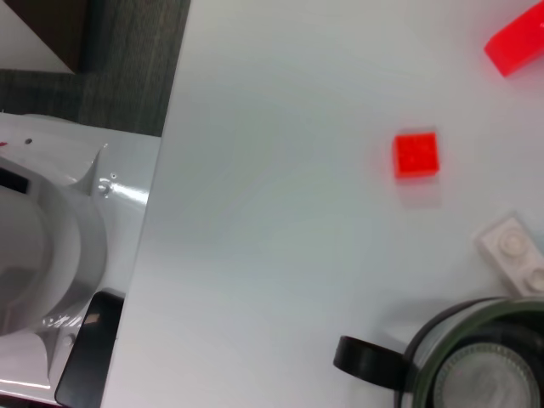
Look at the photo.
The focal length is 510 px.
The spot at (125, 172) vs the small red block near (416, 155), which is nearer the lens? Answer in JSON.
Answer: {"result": "small red block near (416, 155)"}
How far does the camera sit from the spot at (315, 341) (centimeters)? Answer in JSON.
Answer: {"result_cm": 21.2}
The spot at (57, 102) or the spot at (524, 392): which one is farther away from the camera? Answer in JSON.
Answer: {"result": "spot at (57, 102)"}
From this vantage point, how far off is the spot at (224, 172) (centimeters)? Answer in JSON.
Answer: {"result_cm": 22.5}
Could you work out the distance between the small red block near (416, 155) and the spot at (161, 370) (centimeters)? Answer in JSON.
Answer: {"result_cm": 13.6}
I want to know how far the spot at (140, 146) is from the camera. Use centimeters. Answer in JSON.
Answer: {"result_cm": 81.4}
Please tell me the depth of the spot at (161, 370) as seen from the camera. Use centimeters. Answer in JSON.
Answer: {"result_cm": 21.3}
